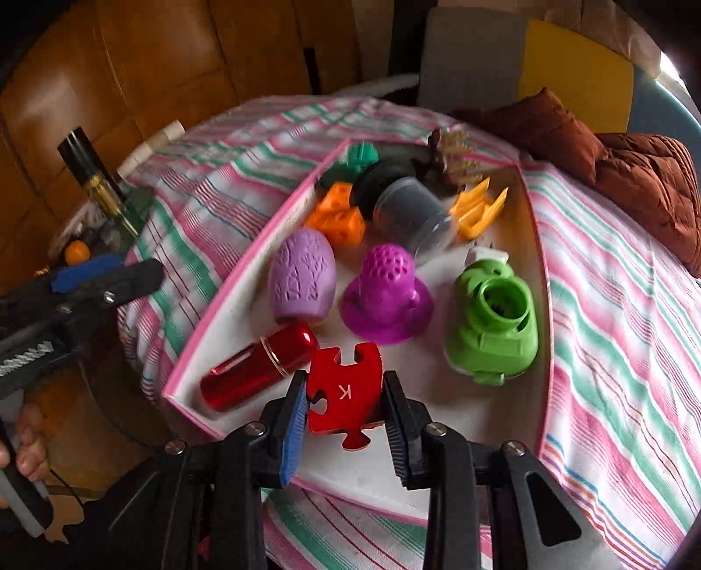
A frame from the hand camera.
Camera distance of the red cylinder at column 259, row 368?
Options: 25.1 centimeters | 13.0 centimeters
13.0 centimeters
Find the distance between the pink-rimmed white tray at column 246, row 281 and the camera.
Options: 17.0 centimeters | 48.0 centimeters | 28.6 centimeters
17.0 centimeters
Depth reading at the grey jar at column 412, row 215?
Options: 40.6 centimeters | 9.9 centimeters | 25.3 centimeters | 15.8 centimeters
15.8 centimeters
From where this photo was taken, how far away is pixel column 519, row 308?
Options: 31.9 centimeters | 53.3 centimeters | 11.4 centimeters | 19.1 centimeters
11.4 centimeters
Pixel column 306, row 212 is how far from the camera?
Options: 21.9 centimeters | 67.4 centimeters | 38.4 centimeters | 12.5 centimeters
21.9 centimeters
